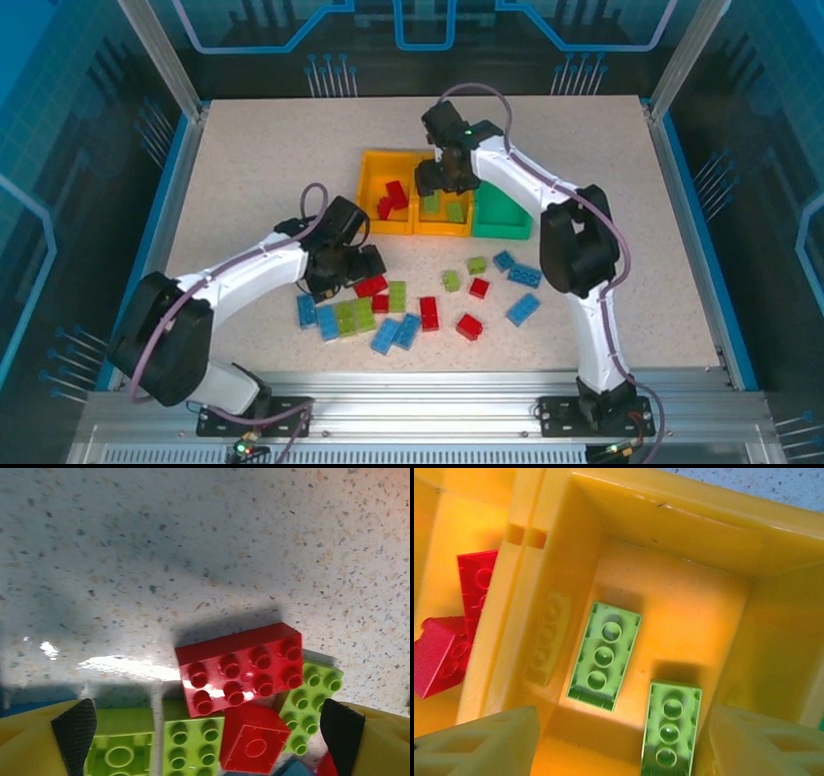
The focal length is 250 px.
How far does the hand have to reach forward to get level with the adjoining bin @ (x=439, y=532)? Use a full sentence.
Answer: Along the tool axis, the adjoining bin @ (x=439, y=532) sits beyond the tool tip by 117 mm.
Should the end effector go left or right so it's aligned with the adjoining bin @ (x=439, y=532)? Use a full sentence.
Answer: To bring the tool in line with the adjoining bin @ (x=439, y=532), nudge it left.
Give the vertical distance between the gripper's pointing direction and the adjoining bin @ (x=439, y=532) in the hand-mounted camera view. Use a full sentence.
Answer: The gripper's vertical error to the adjoining bin @ (x=439, y=532), expressed in its own frame, is 53 mm up.
